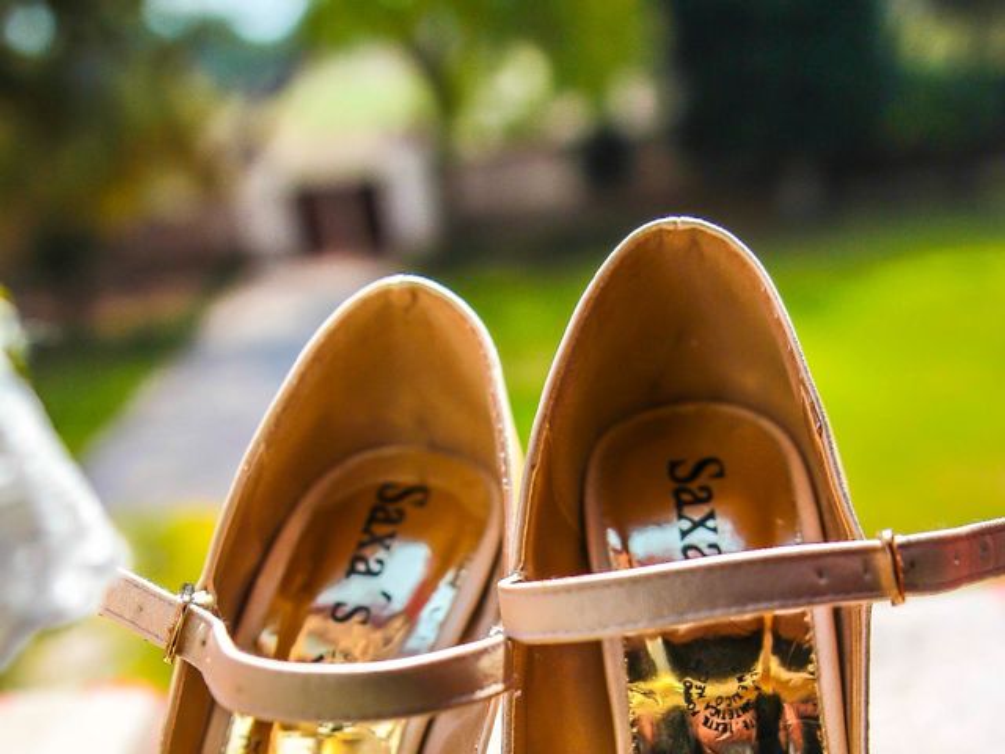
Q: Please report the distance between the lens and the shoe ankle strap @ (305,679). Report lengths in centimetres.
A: 27.5 centimeters
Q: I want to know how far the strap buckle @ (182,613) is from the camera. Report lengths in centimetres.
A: 28.5 centimeters
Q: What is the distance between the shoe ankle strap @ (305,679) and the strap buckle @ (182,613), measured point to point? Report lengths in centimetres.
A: 2.8 centimeters
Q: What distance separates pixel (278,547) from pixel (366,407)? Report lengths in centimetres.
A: 3.2 centimeters
